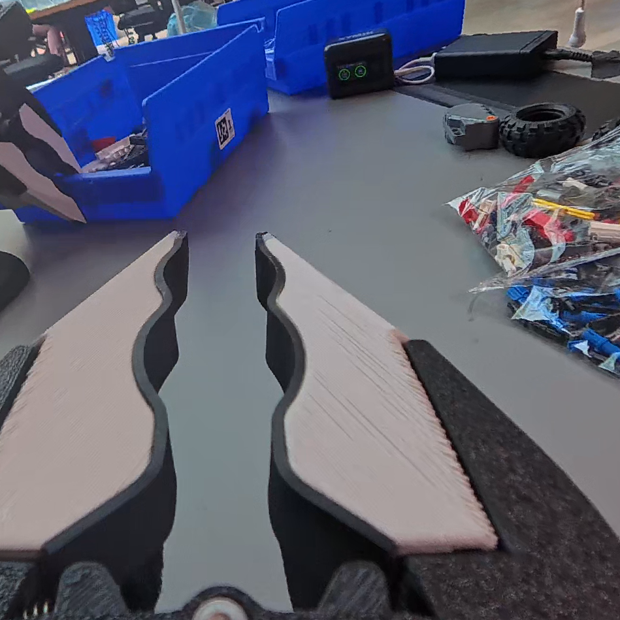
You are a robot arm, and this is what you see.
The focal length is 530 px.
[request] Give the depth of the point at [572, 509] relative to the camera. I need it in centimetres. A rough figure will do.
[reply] 7 cm
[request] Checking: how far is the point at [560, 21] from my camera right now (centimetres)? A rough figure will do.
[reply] 316 cm
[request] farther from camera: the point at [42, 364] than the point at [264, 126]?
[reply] no
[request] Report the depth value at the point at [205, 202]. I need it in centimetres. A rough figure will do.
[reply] 46 cm
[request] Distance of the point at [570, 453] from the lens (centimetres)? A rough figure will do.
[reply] 22 cm
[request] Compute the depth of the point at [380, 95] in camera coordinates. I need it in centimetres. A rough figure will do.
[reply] 61 cm
